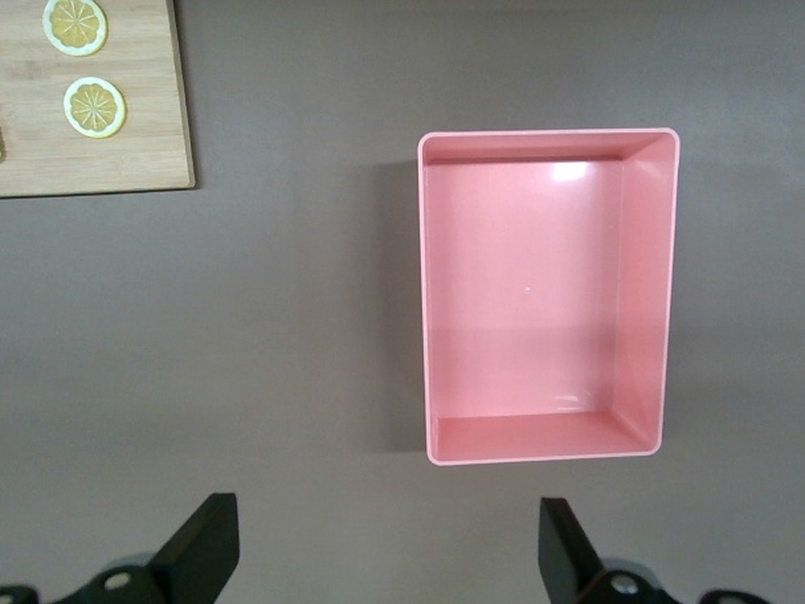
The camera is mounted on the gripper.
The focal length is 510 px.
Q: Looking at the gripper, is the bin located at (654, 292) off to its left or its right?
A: right
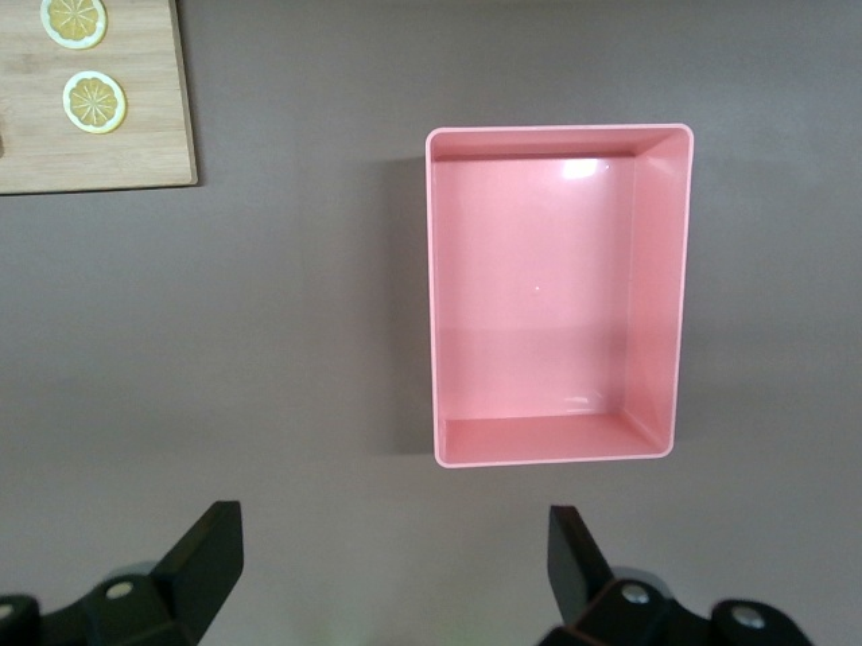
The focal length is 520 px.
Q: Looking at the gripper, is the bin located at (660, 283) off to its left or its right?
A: right
